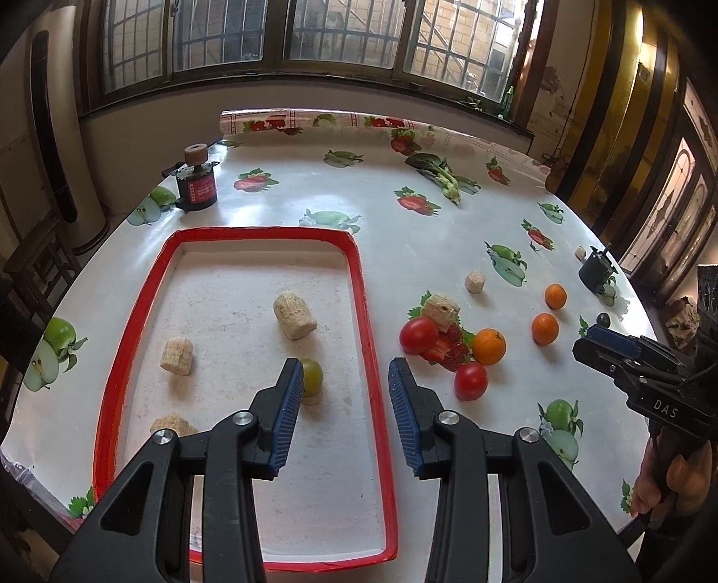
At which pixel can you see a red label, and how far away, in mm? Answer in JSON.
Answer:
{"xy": [198, 189], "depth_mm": 327}

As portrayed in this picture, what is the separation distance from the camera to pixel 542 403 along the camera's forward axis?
0.701 ft

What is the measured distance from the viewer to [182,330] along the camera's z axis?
0.723 feet

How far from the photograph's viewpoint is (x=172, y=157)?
1.25m

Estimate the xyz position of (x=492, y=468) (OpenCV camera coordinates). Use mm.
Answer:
(45, 53, 64)

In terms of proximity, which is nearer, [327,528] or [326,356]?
[327,528]

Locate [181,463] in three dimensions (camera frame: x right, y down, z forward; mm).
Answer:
(-49, 51, 61)

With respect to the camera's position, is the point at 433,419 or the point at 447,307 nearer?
the point at 433,419

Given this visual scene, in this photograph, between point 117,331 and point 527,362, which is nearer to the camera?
point 117,331

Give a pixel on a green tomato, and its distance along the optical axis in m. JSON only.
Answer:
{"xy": [313, 376], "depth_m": 0.192}

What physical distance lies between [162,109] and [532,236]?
1.76 m

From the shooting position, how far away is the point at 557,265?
38.5 centimetres

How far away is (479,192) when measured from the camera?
1.681ft

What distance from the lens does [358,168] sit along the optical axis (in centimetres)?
48.9

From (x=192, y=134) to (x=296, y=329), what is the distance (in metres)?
1.54

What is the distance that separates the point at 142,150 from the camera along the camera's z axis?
117.9 centimetres

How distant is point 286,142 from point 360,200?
0.28 m

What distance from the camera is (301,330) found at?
22.2 centimetres

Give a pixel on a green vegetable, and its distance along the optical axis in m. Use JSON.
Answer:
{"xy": [442, 175], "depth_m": 0.486}

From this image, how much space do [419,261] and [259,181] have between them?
11.39 inches

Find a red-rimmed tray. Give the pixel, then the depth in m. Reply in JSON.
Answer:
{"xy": [362, 315], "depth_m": 0.235}
